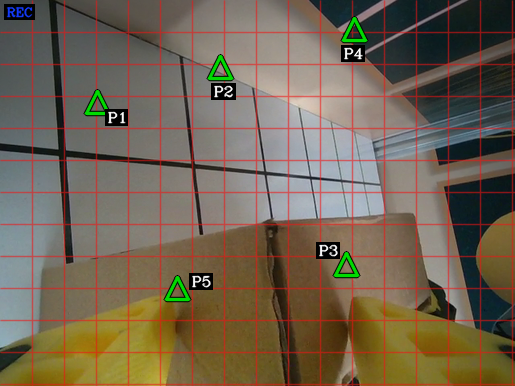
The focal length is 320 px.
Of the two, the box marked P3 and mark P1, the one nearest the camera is the box marked P3.
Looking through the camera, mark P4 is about 10.9 inches away.
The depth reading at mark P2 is 11.9 inches.
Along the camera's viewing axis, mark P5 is 3.9 inches out.
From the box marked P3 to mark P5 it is 2.2 inches.
